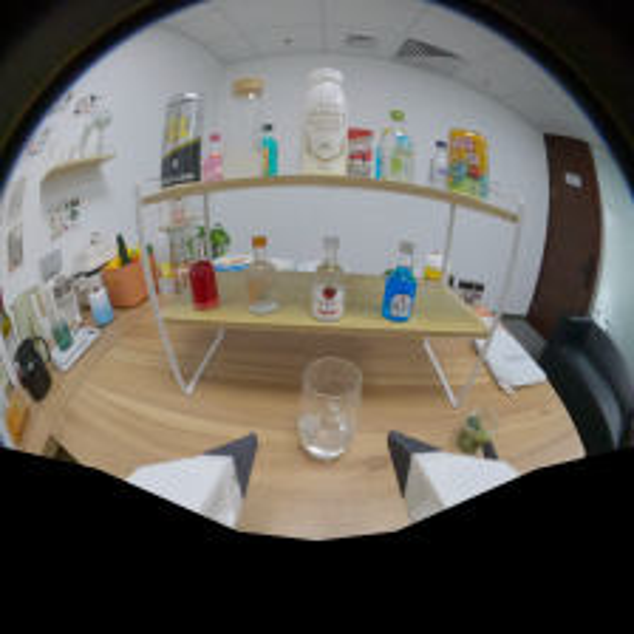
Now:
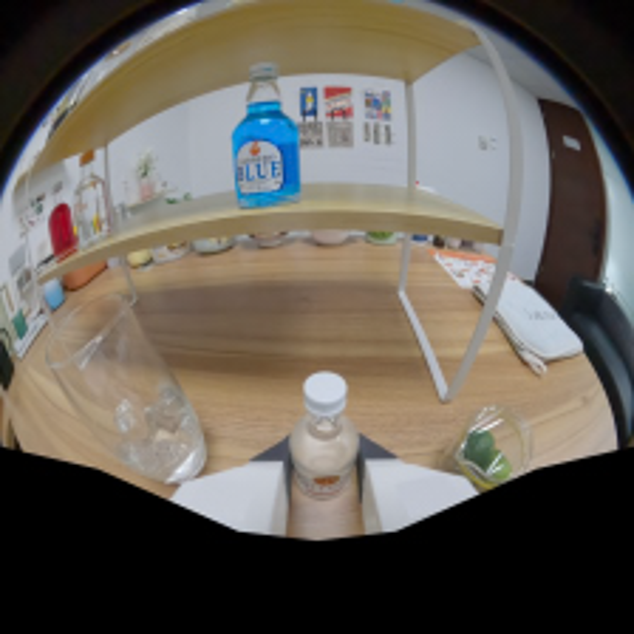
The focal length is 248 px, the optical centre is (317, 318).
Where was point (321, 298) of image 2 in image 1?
[377, 347]
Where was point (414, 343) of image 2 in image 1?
[436, 377]
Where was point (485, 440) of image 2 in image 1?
[476, 420]
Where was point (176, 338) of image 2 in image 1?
[285, 371]
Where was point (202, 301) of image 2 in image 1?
[292, 344]
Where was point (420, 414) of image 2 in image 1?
[443, 414]
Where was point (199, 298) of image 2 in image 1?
[288, 341]
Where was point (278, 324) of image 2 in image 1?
[356, 364]
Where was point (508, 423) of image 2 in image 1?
[486, 414]
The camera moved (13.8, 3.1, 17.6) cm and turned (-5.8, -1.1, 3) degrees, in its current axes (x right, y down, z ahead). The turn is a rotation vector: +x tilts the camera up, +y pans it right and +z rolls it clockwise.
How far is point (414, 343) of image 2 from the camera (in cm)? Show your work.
Match in image 1: (436, 377)
Lens distortion: too large to triangulate
Depth by eye ≈ 26.6 cm
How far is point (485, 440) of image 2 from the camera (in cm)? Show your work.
Match in image 1: (476, 420)
Lens distortion: too large to triangulate
Depth by eye ≈ 11.4 cm
